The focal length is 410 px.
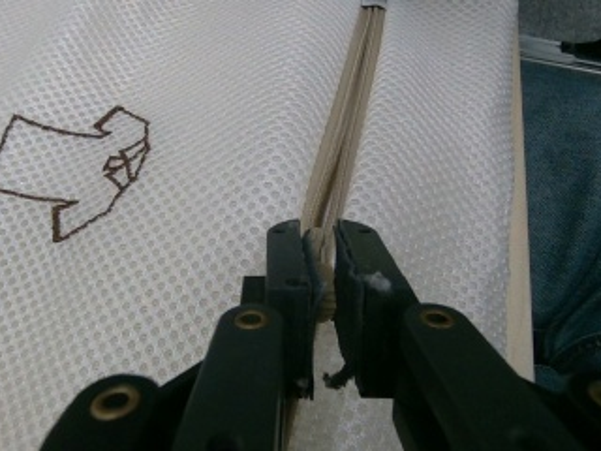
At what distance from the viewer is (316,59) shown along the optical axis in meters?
0.186

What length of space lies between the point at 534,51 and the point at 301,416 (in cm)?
121.6

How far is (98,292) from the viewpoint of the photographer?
5.25 inches

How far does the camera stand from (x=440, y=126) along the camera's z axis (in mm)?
166

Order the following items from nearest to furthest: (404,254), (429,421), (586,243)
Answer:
(429,421), (404,254), (586,243)

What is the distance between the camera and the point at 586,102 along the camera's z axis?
241 millimetres

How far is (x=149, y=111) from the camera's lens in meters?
0.171

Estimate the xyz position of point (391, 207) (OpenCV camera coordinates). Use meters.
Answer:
(0.032, -0.006, 0.147)

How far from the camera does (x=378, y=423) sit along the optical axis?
10.1 centimetres

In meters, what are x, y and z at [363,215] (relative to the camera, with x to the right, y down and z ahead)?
(0.022, -0.004, 0.143)

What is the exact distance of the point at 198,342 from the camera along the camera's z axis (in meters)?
0.109

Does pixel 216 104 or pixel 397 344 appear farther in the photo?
pixel 216 104

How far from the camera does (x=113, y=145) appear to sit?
16.2cm

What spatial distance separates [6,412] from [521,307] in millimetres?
170

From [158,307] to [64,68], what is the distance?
12.0 cm

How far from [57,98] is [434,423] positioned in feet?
0.603

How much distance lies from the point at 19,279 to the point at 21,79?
0.092m

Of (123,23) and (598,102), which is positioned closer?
(123,23)

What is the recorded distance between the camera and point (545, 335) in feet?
0.817

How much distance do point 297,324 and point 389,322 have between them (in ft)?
0.057

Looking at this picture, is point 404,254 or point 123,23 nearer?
point 404,254

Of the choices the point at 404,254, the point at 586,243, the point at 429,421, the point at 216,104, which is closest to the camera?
the point at 429,421

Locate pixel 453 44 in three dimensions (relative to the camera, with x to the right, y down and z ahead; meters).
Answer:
(0.070, -0.084, 0.190)
